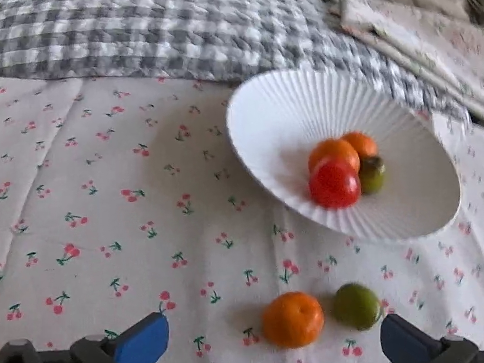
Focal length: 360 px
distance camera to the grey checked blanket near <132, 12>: 0.31 m
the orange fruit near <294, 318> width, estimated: 0.04 m
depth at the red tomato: 0.24 m
